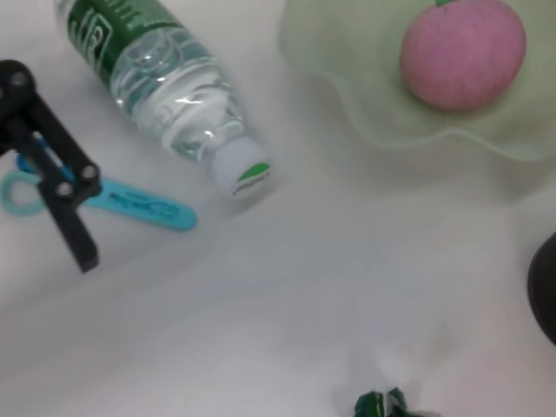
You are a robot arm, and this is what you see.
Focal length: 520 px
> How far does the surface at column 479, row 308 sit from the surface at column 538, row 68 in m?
0.16 m
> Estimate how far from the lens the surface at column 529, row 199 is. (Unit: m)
0.30 m
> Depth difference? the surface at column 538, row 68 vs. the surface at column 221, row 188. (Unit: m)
0.05 m
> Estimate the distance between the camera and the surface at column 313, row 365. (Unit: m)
0.27 m
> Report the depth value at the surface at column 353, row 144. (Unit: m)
0.32 m
